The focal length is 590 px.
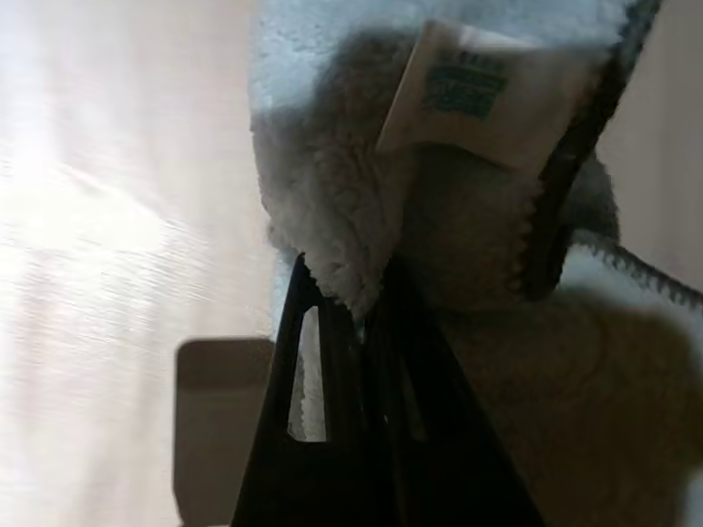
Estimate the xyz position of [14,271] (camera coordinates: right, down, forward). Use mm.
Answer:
(-90, 2, 150)

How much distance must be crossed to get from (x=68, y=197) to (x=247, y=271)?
51 millimetres

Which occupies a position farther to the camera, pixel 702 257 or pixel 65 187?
pixel 702 257

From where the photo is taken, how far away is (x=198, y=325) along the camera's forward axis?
16.0 centimetres

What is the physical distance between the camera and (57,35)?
145mm

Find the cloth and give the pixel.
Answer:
[332,194]

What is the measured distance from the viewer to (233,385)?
16.4cm

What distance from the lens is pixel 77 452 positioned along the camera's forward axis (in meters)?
0.159

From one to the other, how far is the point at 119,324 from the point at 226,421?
0.041 m

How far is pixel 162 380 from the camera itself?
0.527 feet

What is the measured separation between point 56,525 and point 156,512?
0.093 ft

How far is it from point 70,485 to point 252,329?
0.069 metres

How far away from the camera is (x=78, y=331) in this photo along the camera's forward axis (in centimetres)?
15.5

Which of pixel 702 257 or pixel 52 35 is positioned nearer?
pixel 52 35

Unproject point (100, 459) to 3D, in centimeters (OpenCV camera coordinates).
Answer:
(-7.1, 5.6, 16.0)

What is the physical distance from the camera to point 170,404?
162mm

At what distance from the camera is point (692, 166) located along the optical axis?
179mm
